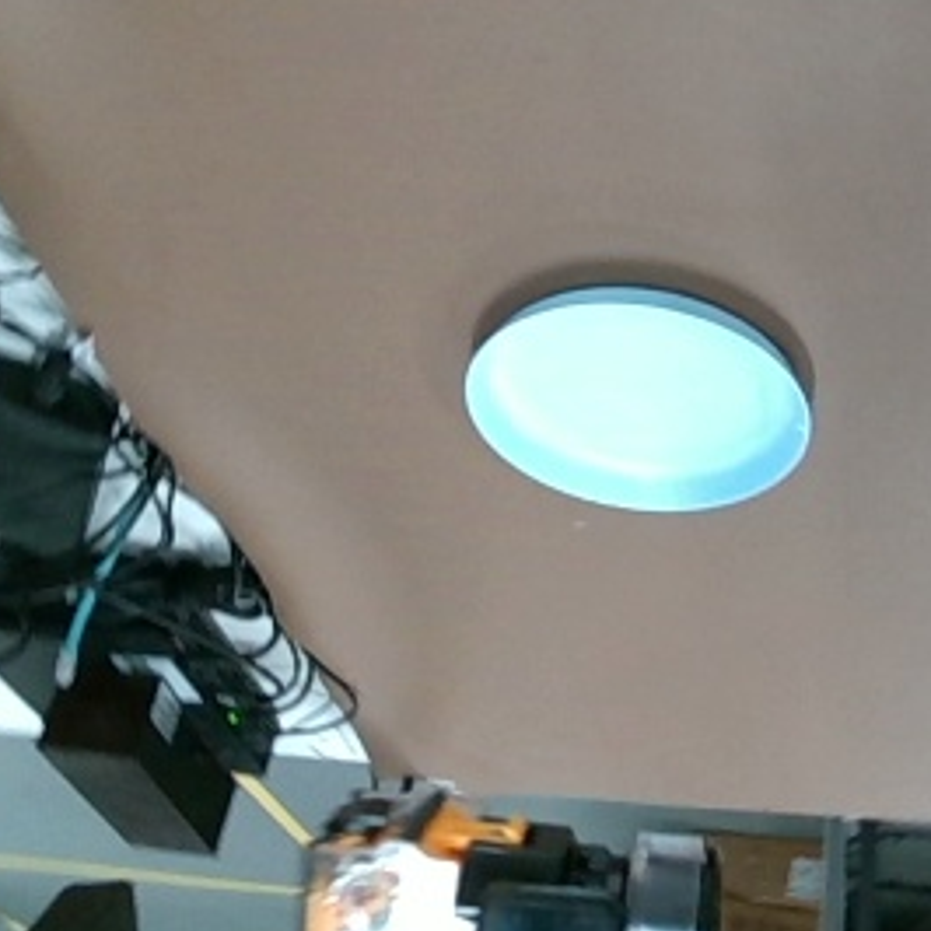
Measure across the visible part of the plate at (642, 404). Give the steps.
Real span ≈ 18.4 cm
Edge pixels: (467, 400), (806, 400)
Span in the image = 806 − 467 = 339 px
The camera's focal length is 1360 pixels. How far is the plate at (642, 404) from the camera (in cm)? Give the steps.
Depth = focal length × real span ÷ span in the image = 1360 × 18.4 ÷ 339 = 73.8 cm
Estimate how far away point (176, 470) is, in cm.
87.4
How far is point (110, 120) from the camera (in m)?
0.626
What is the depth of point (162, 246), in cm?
69.4
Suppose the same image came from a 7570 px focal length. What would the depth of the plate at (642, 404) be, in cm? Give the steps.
Depth = focal length × real span ÷ span in the image = 7570 × 18.4 ÷ 339 = 410.9 cm
